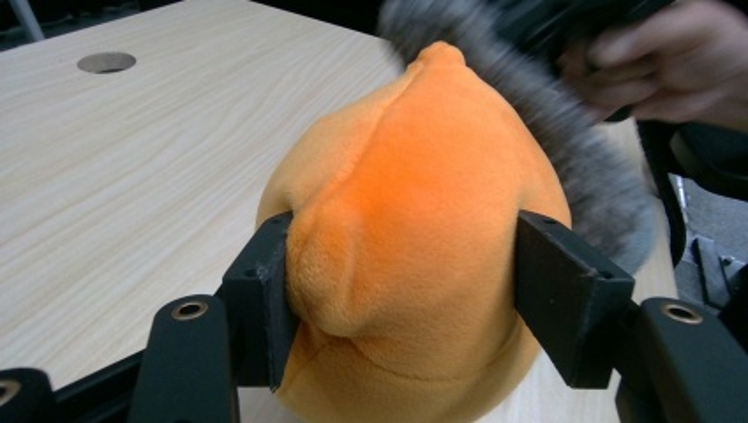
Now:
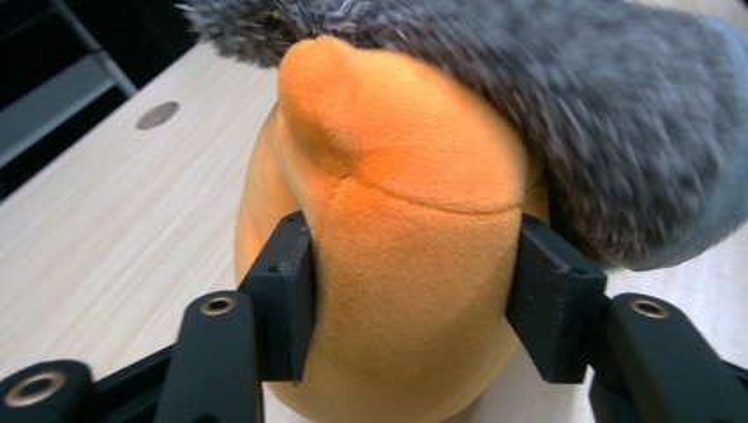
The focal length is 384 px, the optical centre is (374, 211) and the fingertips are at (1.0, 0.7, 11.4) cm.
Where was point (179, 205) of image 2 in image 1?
[127, 165]
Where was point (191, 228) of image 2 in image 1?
[141, 194]
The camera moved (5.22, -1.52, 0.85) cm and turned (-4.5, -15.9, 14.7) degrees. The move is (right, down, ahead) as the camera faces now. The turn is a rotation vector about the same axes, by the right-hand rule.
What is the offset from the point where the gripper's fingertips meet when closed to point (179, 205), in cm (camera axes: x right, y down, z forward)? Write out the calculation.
Same point in image 1: (127, 165)
Lens distortion: small
Without the rotation = (127, 165) rotated by (4.5, 15.9, -14.7) degrees = (249, 186)
Shift in x = 249 − 179 = 70 px
Pixels from centre = 249 − 374 = -125 px
Depth = (focal length × move right − pixels from centre × move ahead) / shift = (384 × 5.22 − (-125) × 0.85) / 70 = (2004.48 − (-106.25)) / 70 = 2110.73 / 70 = 30.2 cm
Right of the camera = (x − centre x) × depth / focal length = (179 − 374) × 30.2 / 384 = -15.3 cm
Down from the camera = (y − centre y) × depth / focal length = (205 − 211) × 30.2 / 384 = -0.5 cm
From the fingertips = (right, down, depth) − fingertips = (-15.3, -0.5, 30.2) − (1.0, 0.7, 11.4) = (-16.3, -1.2, 18.8) cm
Between the fingers? no
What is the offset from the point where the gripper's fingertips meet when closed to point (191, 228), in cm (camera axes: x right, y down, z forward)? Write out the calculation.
Same point in image 1: (141, 194)
Lens distortion: small
Without the rotation = (141, 194) rotated by (4.5, 15.9, -14.7) degrees = (267, 208)
Shift in x = 267 − 191 = 76 px
Pixels from centre = 267 − 374 = -107 px
Depth = (focal length × move right − pixels from centre × move ahead) / shift = (384 × 5.22 − (-107) × 0.85) / 76 = (2004.48 − (-90.95)) / 76 = 2095.43 / 76 = 27.6 cm
Right of the camera = (x − centre x) × depth / focal length = (191 − 374) × 27.6 / 384 = -13.2 cm
Down from the camera = (y − centre y) × depth / focal length = (228 − 211) × 27.6 / 384 = 1.2 cm
From the fingertips = (right, down, depth) − fingertips = (-13.2, 1.2, 27.6) − (1.0, 0.7, 11.4) = (-14.2, 0.5, 16.2) cm
Between the fingers? no
